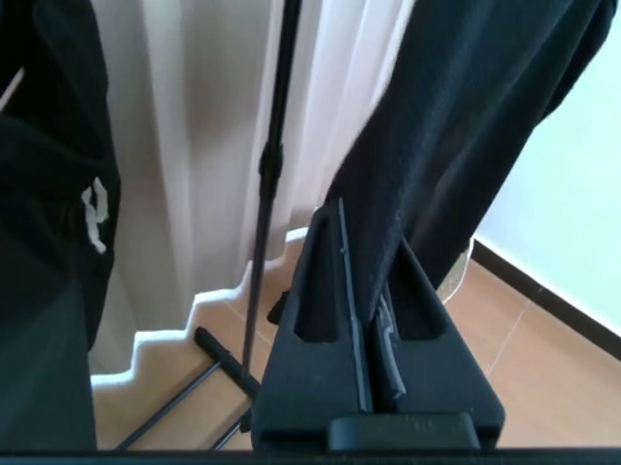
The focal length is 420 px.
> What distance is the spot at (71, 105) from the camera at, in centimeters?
32.0 cm
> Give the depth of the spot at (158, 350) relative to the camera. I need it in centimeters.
121.6 cm
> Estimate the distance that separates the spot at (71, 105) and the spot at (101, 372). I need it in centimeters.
99.3 cm
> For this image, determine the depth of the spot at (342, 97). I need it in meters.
1.139 m
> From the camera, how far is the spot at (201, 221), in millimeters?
1030 mm
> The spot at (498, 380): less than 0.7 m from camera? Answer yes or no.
no
